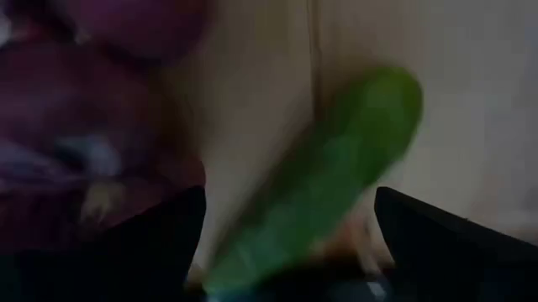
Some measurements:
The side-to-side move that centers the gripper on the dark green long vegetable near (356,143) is 29 mm to the right.
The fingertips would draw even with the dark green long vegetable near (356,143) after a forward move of 22 mm.
